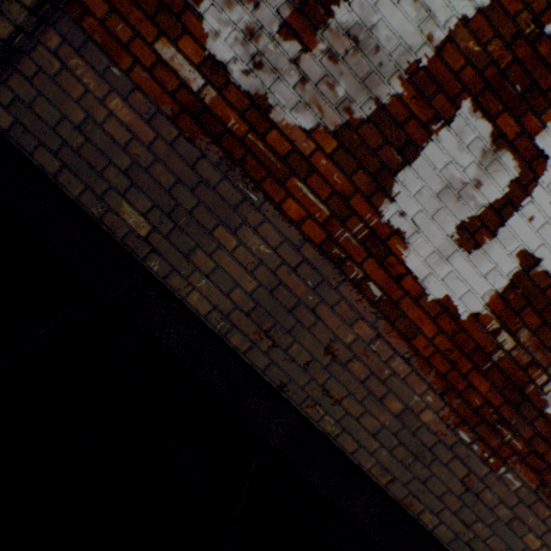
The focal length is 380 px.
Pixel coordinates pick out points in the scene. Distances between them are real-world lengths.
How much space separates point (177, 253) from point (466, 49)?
1814 mm

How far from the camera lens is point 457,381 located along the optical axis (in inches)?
95.4

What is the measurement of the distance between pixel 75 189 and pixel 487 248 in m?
2.27

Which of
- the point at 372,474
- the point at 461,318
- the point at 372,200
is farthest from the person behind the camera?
the point at 372,474

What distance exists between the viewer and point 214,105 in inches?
75.1

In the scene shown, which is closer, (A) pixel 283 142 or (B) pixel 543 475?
(A) pixel 283 142

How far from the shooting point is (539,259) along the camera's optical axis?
2.28m

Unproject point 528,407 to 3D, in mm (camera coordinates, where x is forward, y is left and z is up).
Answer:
(2512, -1521, -788)

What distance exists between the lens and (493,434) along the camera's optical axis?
2.54 metres

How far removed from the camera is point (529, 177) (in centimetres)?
216

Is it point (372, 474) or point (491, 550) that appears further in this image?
point (491, 550)

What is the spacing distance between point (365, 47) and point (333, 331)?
151cm

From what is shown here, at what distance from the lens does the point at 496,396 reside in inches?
97.3

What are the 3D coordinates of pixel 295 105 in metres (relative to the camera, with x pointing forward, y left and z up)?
(1.95, -0.09, 0.88)

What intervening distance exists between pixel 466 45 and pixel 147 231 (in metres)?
1.89

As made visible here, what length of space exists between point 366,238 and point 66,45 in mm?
1824

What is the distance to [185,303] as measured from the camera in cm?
214

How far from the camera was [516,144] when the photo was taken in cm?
211

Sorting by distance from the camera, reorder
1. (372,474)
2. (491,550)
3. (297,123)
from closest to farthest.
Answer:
1. (297,123)
2. (372,474)
3. (491,550)

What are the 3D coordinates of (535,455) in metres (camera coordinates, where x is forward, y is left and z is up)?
(2.60, -1.61, -1.11)

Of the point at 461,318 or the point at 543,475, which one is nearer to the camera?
the point at 461,318

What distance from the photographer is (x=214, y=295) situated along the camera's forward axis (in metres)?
2.15

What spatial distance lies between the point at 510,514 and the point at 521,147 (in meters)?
2.30
